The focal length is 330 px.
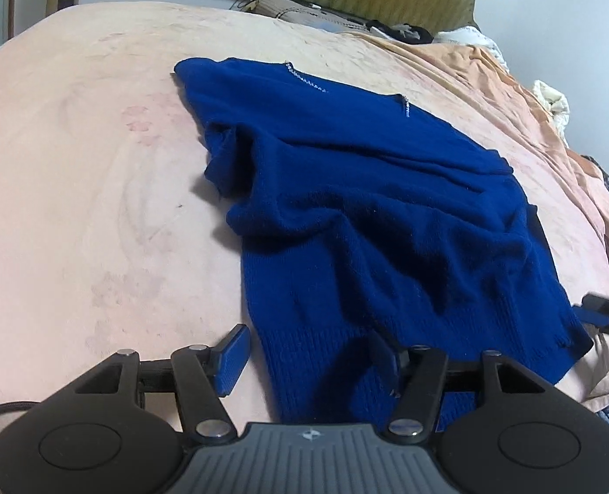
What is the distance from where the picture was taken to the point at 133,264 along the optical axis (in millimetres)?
162

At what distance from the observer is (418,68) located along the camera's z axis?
70.2 cm

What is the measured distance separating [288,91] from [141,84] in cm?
15.9

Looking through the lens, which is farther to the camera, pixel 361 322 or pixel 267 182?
pixel 267 182

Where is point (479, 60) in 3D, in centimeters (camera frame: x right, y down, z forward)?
(54.4, -59.0, 80.9)

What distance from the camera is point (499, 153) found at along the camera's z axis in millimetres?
509

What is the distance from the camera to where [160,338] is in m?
0.14

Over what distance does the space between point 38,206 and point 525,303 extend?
362 millimetres

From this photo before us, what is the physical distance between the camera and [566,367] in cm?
19.1

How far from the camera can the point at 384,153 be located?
1.050ft

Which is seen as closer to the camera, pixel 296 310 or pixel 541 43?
pixel 296 310

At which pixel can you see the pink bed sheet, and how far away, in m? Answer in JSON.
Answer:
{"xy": [73, 180], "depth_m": 0.182}

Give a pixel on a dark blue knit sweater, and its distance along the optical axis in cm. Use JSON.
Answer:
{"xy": [375, 224], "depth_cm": 20.4}

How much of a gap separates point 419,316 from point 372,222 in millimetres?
65

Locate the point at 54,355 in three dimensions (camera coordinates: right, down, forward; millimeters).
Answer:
(-117, 50, 115)

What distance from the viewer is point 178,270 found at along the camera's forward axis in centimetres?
17.1

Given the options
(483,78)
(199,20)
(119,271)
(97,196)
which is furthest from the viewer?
(483,78)

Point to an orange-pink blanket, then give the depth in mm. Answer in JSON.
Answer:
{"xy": [511, 93], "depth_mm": 804}

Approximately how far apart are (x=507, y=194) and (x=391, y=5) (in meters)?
1.67

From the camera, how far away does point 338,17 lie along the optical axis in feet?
4.31
